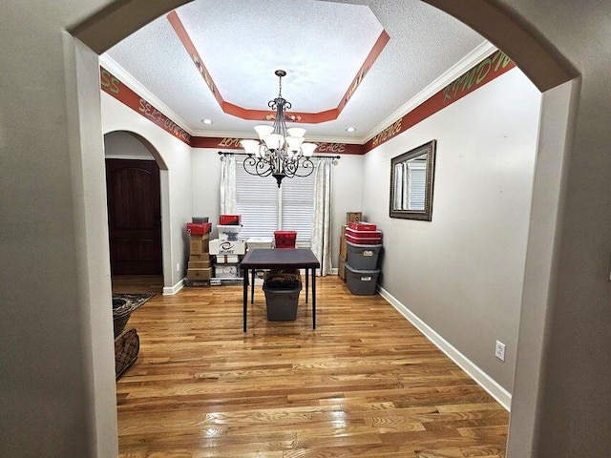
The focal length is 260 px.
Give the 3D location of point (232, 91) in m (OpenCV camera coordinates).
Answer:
(-0.88, -1.67, 3.14)

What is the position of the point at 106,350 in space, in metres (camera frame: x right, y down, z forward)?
(-0.72, 0.44, 0.94)

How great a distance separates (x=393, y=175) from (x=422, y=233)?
1.03m

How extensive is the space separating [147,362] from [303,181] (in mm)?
3528

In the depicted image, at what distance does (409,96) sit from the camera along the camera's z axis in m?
2.90

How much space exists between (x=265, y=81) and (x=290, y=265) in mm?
2016

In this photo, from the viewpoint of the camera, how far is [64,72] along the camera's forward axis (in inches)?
29.6

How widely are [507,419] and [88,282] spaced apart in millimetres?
2379

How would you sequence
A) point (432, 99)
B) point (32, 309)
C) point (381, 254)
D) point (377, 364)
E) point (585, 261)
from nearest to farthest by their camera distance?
point (32, 309) < point (585, 261) < point (377, 364) < point (432, 99) < point (381, 254)

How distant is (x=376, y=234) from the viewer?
12.7 feet

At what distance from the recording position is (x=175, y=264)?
3.91 metres

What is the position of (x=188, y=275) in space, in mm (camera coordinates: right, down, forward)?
(-1861, 737, 4133)

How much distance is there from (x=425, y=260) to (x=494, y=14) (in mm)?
2299

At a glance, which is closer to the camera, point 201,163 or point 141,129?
point 141,129

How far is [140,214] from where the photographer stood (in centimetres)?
475

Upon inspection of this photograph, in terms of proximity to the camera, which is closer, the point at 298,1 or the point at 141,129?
the point at 298,1

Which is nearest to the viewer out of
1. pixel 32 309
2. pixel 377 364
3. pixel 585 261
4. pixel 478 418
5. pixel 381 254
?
pixel 32 309

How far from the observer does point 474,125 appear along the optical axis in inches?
83.1

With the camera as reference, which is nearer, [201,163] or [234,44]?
[234,44]

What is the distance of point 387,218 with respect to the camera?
377cm

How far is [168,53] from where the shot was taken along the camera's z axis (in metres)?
2.14

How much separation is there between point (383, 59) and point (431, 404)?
2.65 m

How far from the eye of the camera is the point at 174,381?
1.97m
